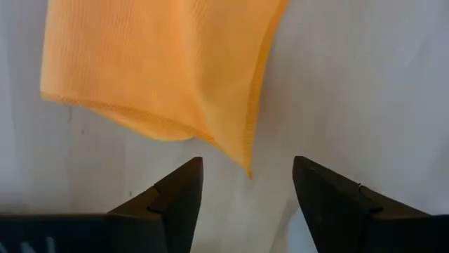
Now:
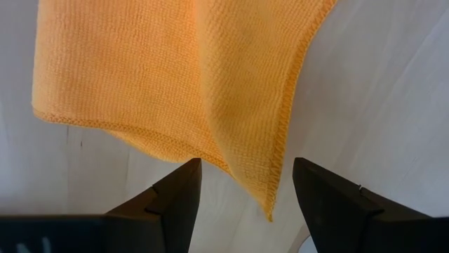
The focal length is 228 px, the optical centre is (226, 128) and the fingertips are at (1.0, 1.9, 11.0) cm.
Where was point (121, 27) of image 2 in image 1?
[117, 21]
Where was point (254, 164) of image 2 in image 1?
[233, 128]
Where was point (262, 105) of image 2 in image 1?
[238, 78]
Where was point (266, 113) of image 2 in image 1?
[241, 85]
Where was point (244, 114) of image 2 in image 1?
[223, 88]
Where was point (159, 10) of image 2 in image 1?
[149, 5]
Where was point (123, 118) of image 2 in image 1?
[120, 100]
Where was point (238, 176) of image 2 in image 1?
[221, 139]
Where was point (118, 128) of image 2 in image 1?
[115, 108]
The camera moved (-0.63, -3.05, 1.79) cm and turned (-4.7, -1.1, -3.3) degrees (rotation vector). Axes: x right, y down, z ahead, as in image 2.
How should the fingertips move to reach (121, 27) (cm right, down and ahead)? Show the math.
In image 1: (117, 21)
Lens distortion: small
Corrected for the turn = (117, 21) rotated by (4.7, 1.1, 3.3) degrees = (125, -8)
Shift in y = -8 - 27 = -35 px
Pixels from centre = -8 - 128 = -136 px
Depth = (focal length × move down - pixels from centre × move ahead) / shift = (228 × (-3.05) - (-136) × 1.79) / (-35) = (-695.4 - (-243.44)) / (-35) = -451.96 / (-35) = 12.9 cm
Right of the camera = (x - centre x) × depth / focal length = (121 - 226) × 12.9 / 228 = -5.9 cm
Down from the camera = (y - centre y) × depth / focal length = (27 - 128) × 12.9 / 228 = -5.7 cm
Offset = (right, down, depth) - fingertips = (-5.9, -5.7, 12.9) - (1.0, 1.9, 11.0) = (-6.9, -7.6, 1.9) cm
Between the fingers? no
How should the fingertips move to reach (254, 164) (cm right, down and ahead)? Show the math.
In image 1: (233, 128)
Lens distortion: small
Corrected for the turn = (233, 128) rotated by (4.7, 1.1, 3.3) degrees = (238, 110)
Shift in y = 110 - 164 = -54 px
Pixels from centre = 110 - 128 = -18 px
Depth = (focal length × move down - pixels from centre × move ahead) / shift = (228 × (-3.05) - (-18) × 1.79) / (-54) = (-695.4 - (-32.22)) / (-54) = -663.18 / (-54) = 12.3 cm
Right of the camera = (x - centre x) × depth / focal length = (254 - 226) × 12.3 / 228 = 1.5 cm
Down from the camera = (y - centre y) × depth / focal length = (164 - 128) × 12.3 / 228 = 1.9 cm
Offset = (right, down, depth) - fingertips = (1.5, 1.9, 12.3) - (1.0, 1.9, 11.0) = (0.5, 0.0, 1.3) cm
Between the fingers? maybe
